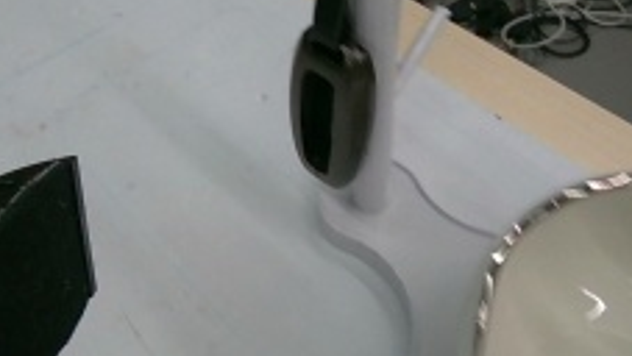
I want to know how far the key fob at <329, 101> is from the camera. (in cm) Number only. 24.6
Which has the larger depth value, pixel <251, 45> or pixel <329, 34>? pixel <251, 45>
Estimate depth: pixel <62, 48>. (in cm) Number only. 43.8
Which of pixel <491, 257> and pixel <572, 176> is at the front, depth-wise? pixel <491, 257>
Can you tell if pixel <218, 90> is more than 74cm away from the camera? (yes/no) no
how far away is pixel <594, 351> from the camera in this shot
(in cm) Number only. 26.1
